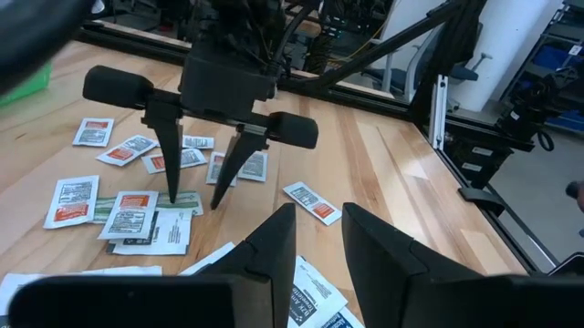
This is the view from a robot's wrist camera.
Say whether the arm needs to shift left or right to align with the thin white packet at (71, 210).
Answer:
left
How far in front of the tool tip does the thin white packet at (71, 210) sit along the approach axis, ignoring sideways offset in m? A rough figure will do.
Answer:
0.11
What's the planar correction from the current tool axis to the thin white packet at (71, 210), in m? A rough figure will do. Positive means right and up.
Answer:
(-0.19, -0.06)
